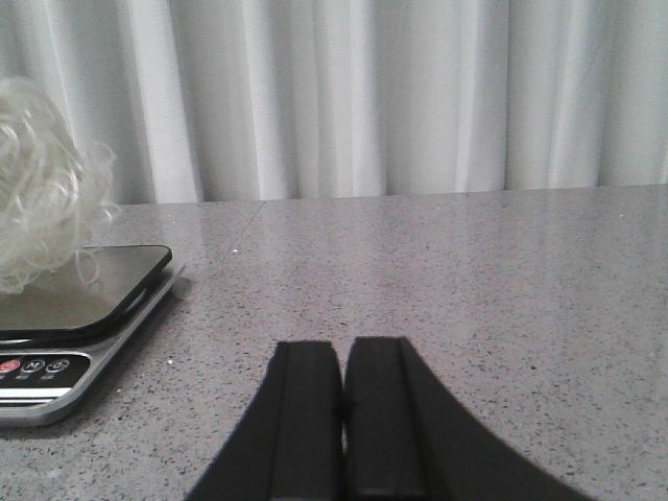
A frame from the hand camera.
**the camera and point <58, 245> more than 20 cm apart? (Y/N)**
Y.

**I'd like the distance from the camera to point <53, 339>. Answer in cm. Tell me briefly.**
The distance between the lens and point <53, 339> is 31.5 cm.

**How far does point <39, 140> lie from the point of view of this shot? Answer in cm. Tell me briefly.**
From the viewpoint of this photo, point <39, 140> is 35.2 cm away.

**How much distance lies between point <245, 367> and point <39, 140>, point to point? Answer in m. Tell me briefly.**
Between point <245, 367> and point <39, 140>, the distance is 0.208 m.

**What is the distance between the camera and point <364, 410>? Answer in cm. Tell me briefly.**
From the viewpoint of this photo, point <364, 410> is 8.4 cm away.

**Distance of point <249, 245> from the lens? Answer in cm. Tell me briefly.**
The distance from the camera to point <249, 245> is 54.2 cm.

